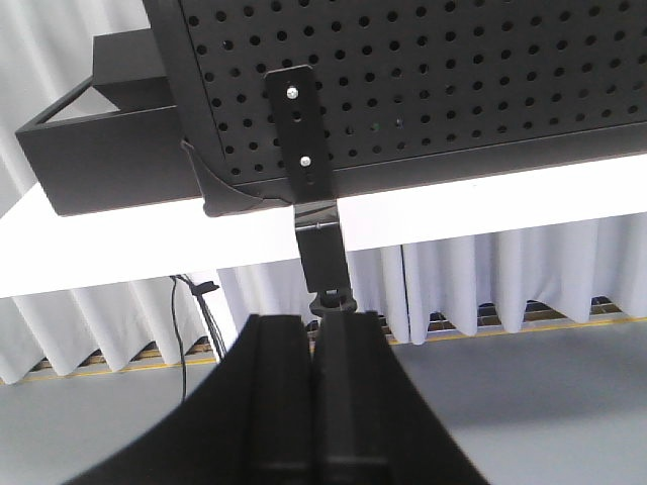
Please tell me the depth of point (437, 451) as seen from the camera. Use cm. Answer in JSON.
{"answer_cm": 6.9}
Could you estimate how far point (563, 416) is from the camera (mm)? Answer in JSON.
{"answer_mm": 1113}
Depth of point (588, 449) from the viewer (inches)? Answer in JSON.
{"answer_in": 40.9}
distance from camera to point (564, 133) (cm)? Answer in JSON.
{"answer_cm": 32.8}
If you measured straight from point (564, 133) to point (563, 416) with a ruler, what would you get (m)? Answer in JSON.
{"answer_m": 1.003}
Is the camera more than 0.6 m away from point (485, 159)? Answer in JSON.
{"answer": false}
